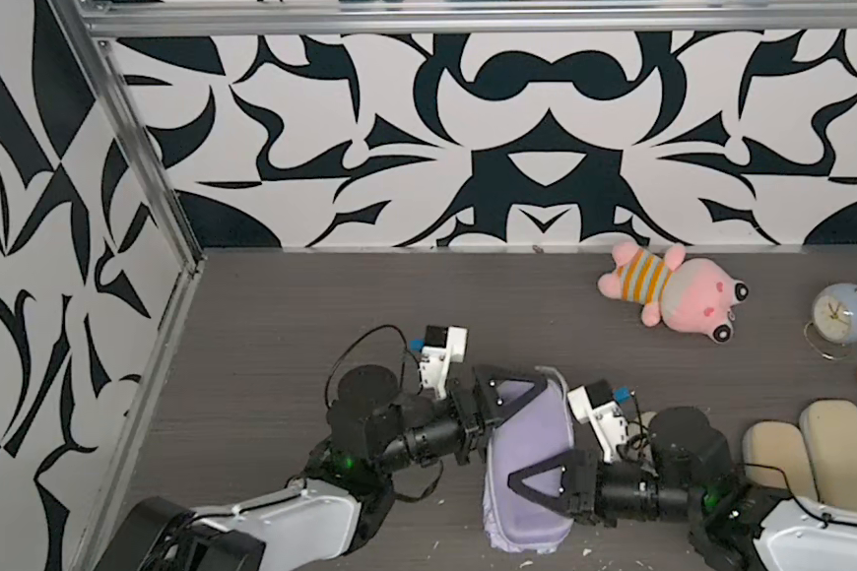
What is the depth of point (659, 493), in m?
0.713
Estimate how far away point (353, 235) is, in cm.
124.2
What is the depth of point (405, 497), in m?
0.754
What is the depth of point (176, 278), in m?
1.266
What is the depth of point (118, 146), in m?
1.072
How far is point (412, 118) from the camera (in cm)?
108.1
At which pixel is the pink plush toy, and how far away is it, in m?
(685, 293), 1.094 m
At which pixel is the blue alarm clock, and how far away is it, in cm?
(845, 314), 105.1 cm
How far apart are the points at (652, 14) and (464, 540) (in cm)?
70.6
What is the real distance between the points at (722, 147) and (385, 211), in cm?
53.9
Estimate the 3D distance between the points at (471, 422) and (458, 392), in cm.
3.5
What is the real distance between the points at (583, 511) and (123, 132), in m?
0.842
